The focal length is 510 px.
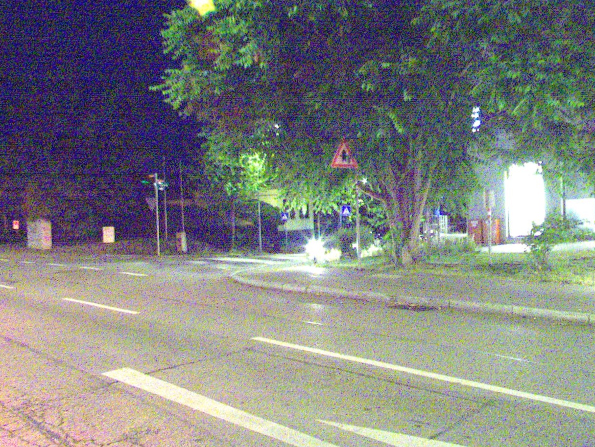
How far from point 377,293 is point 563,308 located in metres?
3.33

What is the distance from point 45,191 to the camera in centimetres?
3078

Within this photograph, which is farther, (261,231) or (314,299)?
(261,231)

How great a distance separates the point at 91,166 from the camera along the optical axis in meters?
33.6

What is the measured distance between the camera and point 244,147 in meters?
14.9

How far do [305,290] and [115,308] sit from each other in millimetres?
3481

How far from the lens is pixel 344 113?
10944 mm

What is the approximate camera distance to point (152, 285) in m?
12.9

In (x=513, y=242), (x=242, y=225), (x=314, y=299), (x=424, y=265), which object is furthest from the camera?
(x=242, y=225)

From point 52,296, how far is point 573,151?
474 inches

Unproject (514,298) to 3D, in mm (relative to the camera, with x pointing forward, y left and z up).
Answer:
(7761, -3467, -1175)

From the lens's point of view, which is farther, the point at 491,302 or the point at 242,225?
the point at 242,225

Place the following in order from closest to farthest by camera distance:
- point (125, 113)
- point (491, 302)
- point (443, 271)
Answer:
point (491, 302), point (443, 271), point (125, 113)

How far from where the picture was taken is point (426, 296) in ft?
28.1

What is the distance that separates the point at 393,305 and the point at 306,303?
1.57 metres

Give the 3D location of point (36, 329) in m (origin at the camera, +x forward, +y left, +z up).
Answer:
(7.68, 3.60, -1.44)

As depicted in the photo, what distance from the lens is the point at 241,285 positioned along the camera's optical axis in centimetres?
1260

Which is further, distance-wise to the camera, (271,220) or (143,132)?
(271,220)

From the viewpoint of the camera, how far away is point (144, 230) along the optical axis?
46.3 metres

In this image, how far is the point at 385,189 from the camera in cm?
1363

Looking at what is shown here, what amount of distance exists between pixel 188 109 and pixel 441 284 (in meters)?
6.47

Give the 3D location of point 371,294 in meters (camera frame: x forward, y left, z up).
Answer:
(9.28, -1.37, -1.28)

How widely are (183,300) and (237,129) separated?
4217mm
